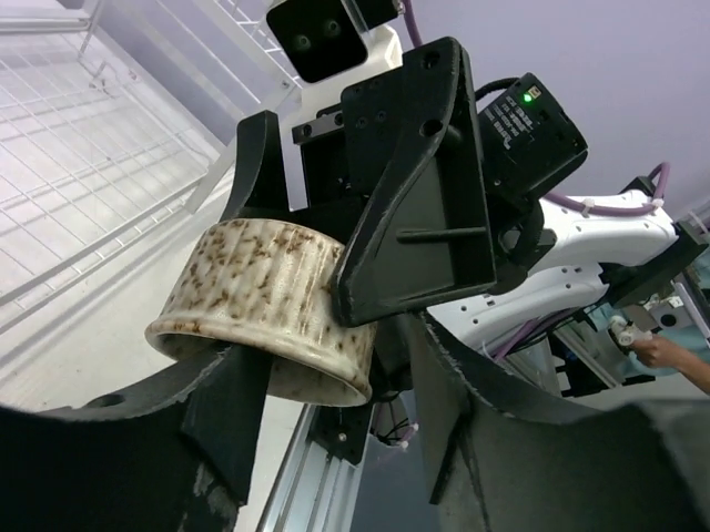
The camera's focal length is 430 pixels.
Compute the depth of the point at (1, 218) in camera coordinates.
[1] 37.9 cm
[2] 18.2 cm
1
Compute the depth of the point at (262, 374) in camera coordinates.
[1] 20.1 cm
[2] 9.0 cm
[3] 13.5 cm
3
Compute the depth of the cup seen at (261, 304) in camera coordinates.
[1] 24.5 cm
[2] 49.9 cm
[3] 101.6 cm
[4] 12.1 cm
4
